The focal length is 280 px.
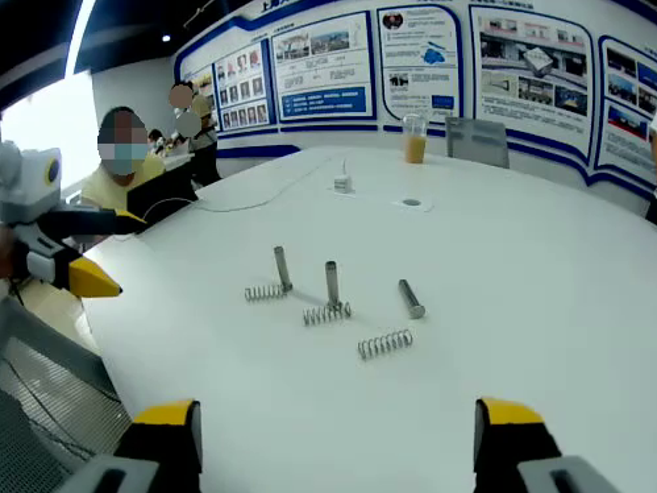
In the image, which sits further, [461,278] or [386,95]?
[386,95]

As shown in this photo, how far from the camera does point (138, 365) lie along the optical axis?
0.791 ft

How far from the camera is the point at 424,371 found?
0.220 meters

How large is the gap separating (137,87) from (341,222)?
16.009 ft

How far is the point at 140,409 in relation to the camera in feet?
0.629

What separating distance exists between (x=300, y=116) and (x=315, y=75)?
490 millimetres

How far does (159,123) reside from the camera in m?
3.729

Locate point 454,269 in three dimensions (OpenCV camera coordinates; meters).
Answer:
(0.173, 0.029, 0.350)

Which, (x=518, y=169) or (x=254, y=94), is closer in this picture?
(x=518, y=169)

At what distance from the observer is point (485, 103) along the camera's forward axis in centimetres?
163.8

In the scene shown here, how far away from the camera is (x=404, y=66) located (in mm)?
1856

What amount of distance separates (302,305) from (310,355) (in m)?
0.077

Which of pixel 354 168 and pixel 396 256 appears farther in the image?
pixel 354 168

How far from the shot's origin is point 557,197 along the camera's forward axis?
62.2 cm

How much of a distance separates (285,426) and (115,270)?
493 millimetres

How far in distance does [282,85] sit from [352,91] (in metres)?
0.872

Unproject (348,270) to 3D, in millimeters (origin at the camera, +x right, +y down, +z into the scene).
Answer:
(26, 33, 370)

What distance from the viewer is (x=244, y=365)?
0.800 feet

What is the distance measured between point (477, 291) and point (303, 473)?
280mm

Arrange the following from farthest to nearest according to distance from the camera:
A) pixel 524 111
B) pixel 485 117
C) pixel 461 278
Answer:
pixel 485 117
pixel 524 111
pixel 461 278

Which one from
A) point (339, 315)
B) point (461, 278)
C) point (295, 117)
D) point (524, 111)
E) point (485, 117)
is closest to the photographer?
point (339, 315)

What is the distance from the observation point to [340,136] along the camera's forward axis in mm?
2568

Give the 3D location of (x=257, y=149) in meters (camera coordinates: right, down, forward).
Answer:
(-0.914, -1.257, 3.345)
